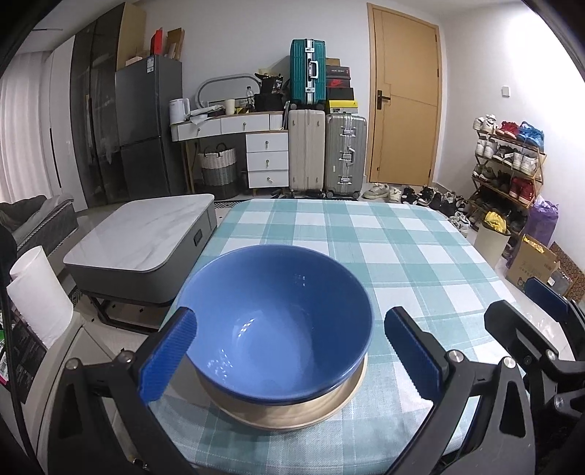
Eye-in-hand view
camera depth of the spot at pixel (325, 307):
22.8 cm
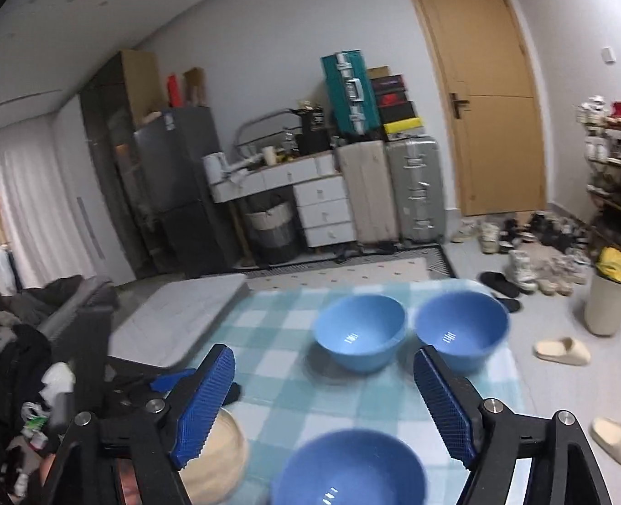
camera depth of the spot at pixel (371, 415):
37.6 cm
